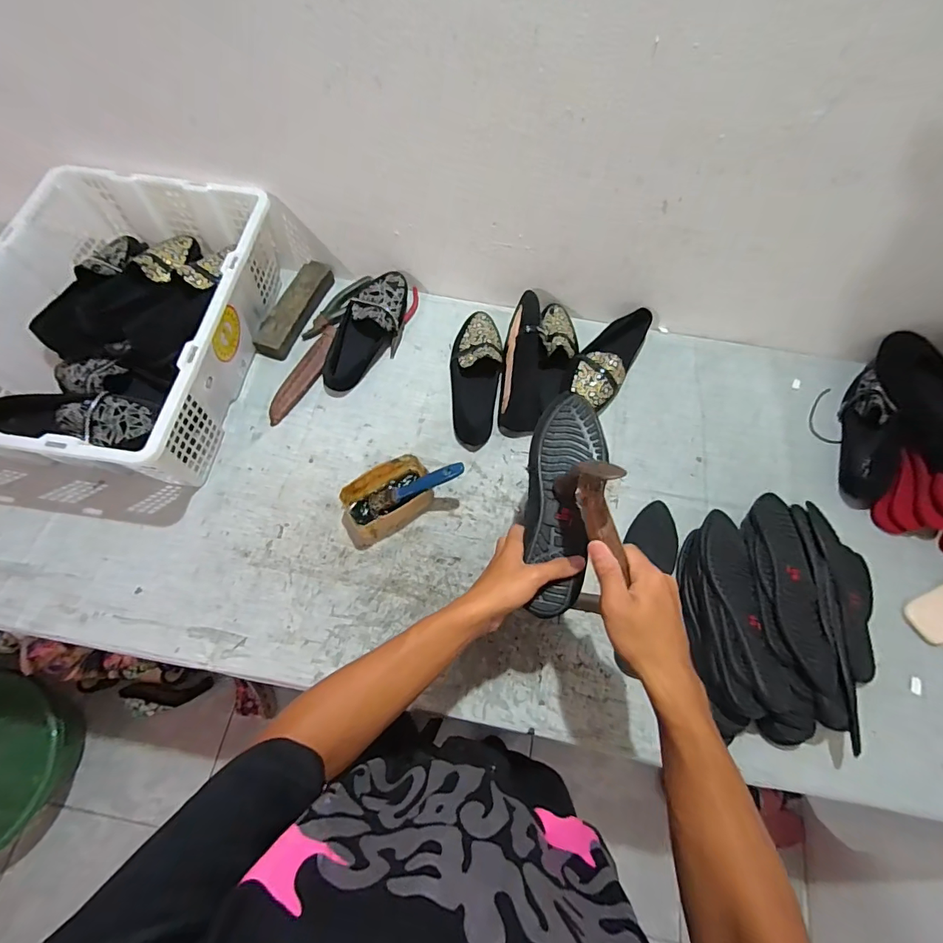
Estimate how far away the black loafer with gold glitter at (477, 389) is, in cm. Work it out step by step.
Edges: (486, 313), (462, 446)
Real size ≈ 22.2 cm
Size in the image = √((486 − 462)² + (446 − 313)²) = 135 px
Focal length ≈ 460 px
Distance = focal length × real size / size in the image = 460 × 22.2 / 135 = 75.6 cm
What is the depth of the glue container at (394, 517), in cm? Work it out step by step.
Edges: (342, 522), (426, 472)
Real size ≈ 14.1 cm
Size in the image = √((426 − 342)² + (522 − 472)²) = 98 px
Distance = focal length × real size / size in the image = 460 × 14.1 / 98 = 66.2 cm
